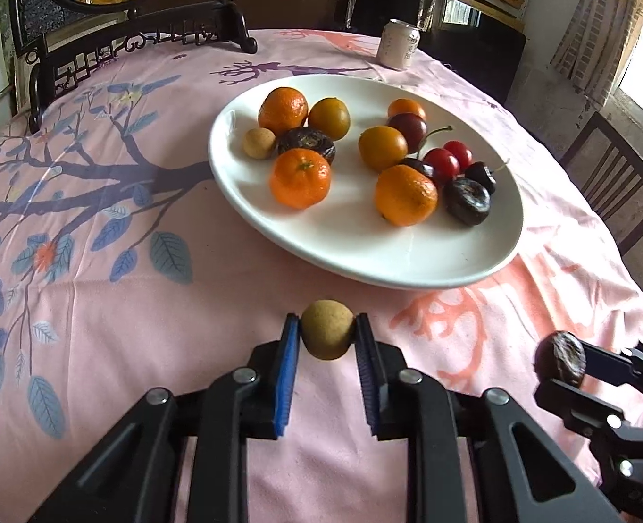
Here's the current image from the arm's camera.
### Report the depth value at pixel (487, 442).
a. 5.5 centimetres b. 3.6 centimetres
a

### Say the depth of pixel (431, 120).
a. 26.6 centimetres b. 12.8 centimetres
a

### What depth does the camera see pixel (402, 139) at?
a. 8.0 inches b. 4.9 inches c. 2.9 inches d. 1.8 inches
a

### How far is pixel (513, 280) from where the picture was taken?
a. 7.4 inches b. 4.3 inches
a

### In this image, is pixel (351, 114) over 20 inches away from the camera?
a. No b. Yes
a

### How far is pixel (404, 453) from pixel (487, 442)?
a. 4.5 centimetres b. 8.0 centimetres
b

